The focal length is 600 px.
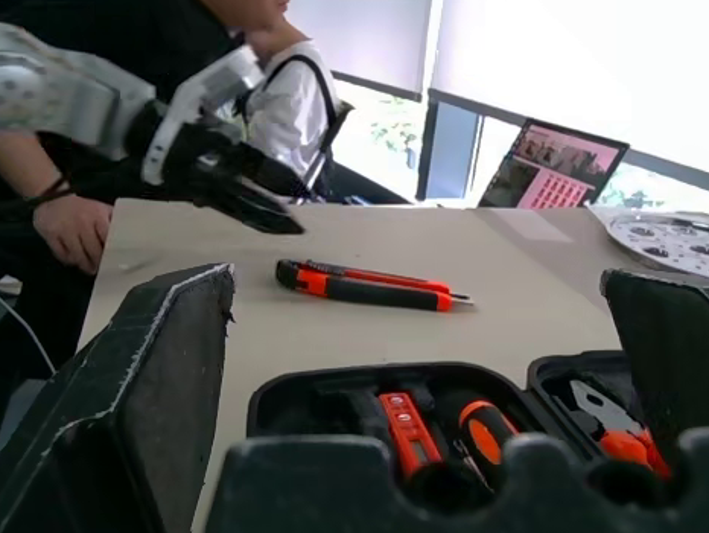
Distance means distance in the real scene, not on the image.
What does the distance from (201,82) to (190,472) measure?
37.1 centimetres

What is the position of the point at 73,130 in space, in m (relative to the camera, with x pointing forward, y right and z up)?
(0.418, -0.192, 0.094)

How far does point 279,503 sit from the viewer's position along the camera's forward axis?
48mm

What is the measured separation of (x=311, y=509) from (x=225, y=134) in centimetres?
40.2

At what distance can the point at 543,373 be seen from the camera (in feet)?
1.105

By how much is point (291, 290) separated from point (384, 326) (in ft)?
0.271

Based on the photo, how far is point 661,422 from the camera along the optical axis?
8.4cm

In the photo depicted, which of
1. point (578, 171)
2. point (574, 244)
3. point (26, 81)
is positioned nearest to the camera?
point (26, 81)

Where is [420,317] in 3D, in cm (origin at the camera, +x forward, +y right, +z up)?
(44.8, 5.0, -3.7)

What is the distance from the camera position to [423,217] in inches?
26.70

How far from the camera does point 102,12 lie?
84.0 centimetres

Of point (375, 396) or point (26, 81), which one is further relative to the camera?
point (26, 81)

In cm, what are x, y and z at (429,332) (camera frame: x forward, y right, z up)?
(42.6, 5.4, -4.6)

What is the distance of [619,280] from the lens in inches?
3.86

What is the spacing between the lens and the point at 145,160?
1.415ft

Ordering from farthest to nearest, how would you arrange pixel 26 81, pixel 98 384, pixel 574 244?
1. pixel 574 244
2. pixel 26 81
3. pixel 98 384

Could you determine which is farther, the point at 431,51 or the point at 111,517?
the point at 431,51

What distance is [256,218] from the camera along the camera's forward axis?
0.429 metres

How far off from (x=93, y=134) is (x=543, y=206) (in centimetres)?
85.7

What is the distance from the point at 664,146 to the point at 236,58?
0.866 metres

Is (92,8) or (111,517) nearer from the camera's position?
(111,517)

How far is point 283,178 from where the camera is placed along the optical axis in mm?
442
